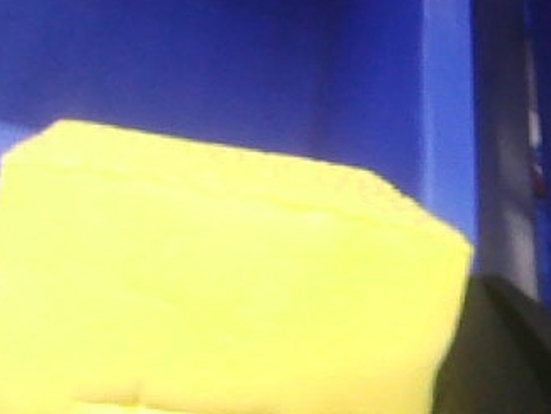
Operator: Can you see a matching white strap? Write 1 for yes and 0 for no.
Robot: 0
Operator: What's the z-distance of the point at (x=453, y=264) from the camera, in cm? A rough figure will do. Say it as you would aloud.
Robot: nine centimetres
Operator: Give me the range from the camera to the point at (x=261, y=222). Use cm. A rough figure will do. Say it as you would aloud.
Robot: eight centimetres
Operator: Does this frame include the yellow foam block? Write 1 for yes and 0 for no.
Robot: 1
